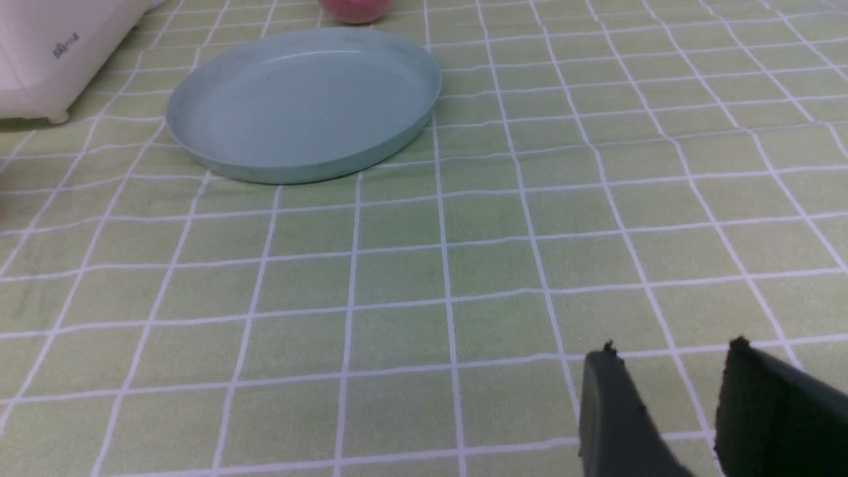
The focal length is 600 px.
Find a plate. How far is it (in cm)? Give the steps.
Position in the image: (301, 106)
Opposite edges: (170, 132), (441, 80)
Span in the image = √((441 − 170)² + (132 − 80)²) = 276 px
True span ≈ 18.5 cm
Distance from the camera = focal length × true span / span in the image = 600 × 18.5 / 276 = 40.2 cm
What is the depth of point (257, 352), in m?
0.277
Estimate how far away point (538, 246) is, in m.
0.314
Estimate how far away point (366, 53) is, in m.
0.476
